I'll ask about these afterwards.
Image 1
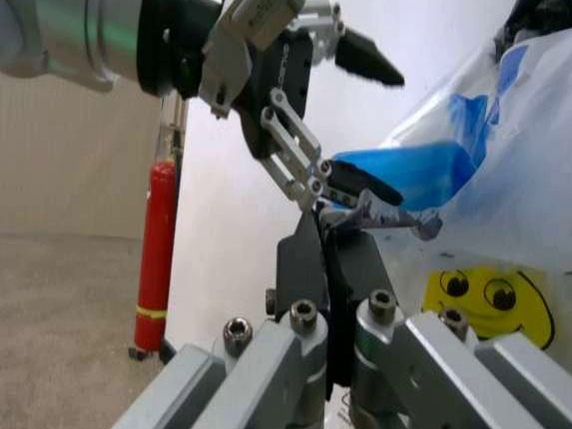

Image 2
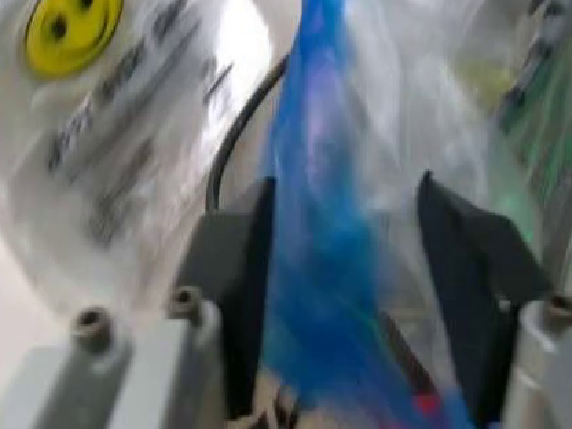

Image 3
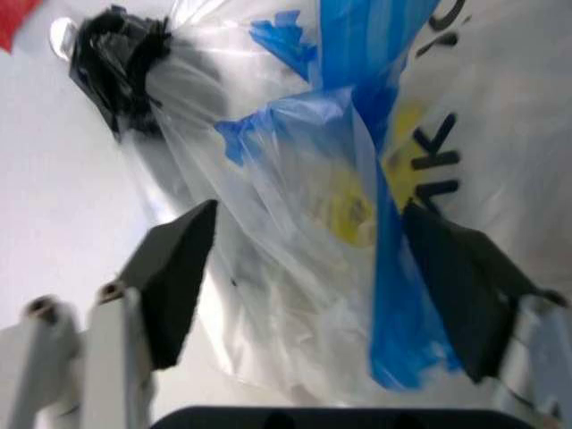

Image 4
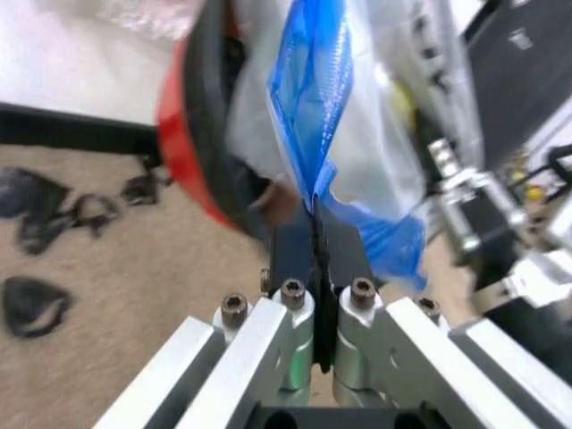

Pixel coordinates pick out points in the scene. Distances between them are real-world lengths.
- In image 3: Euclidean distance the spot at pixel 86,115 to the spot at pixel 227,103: 4.9 in.
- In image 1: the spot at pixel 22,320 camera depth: 36.9 in.
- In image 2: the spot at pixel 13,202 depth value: 15.1 in.
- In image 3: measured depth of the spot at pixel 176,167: 9.2 in.
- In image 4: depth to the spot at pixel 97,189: 17.6 in.
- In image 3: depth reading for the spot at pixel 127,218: 10.1 in.
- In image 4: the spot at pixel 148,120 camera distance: 19.7 in.
